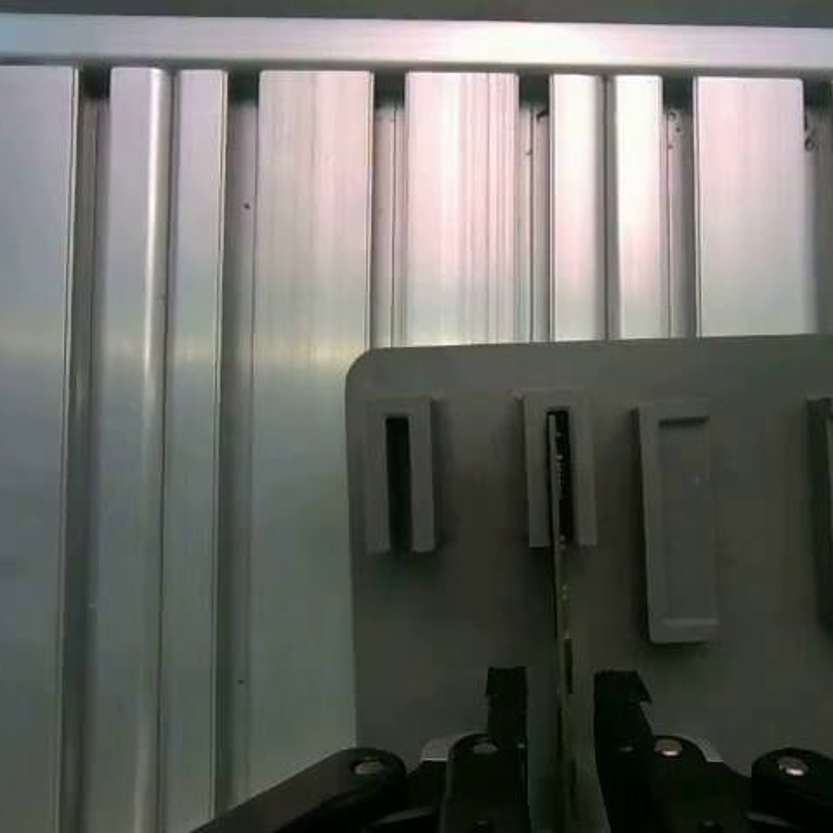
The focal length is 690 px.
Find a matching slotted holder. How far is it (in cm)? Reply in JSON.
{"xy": [398, 485], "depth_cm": 15.9}
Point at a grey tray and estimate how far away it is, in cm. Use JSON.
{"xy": [465, 660], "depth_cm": 17.4}
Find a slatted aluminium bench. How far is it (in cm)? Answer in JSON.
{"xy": [170, 347], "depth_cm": 18.3}
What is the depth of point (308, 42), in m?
0.187
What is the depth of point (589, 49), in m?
0.189
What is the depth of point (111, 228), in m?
0.184
